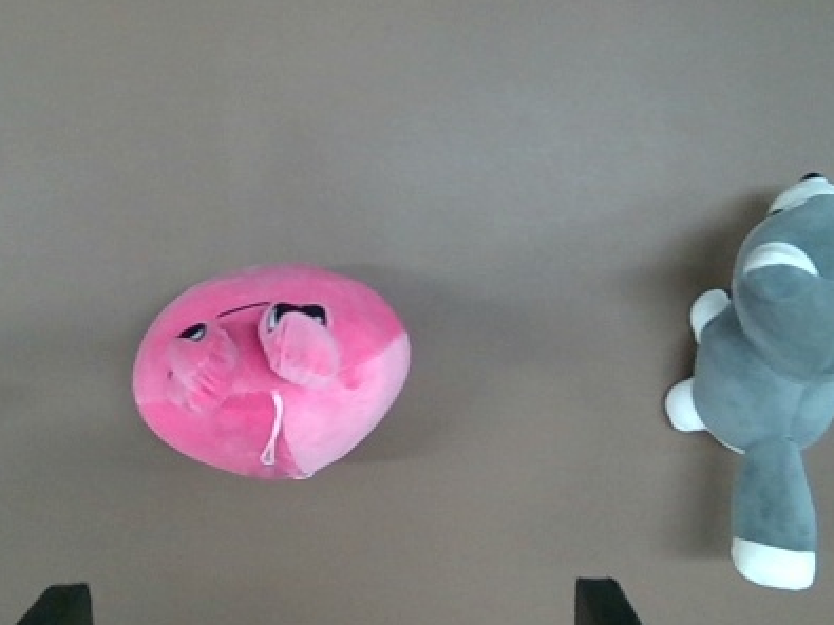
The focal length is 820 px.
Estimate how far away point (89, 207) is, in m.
0.64
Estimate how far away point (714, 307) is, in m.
0.61
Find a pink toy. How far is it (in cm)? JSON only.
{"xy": [269, 368], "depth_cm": 48.4}
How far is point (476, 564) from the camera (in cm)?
66.1
